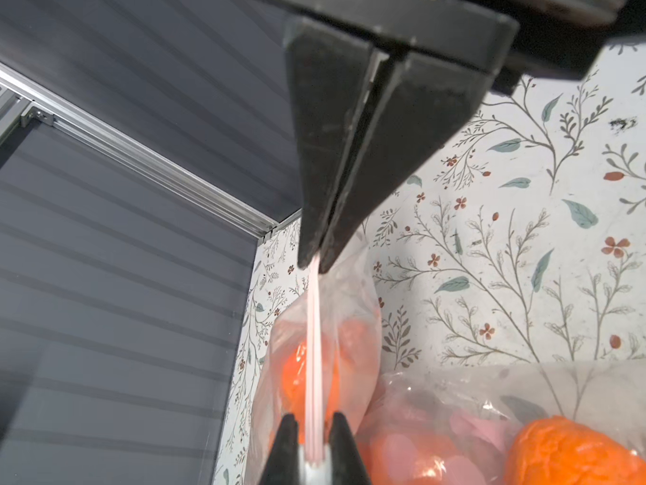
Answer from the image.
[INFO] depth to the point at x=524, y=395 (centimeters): 23.6
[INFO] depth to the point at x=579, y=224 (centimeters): 25.4
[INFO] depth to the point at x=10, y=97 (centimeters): 47.2
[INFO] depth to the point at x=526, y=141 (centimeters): 31.5
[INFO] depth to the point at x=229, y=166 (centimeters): 61.3
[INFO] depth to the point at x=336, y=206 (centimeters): 9.9
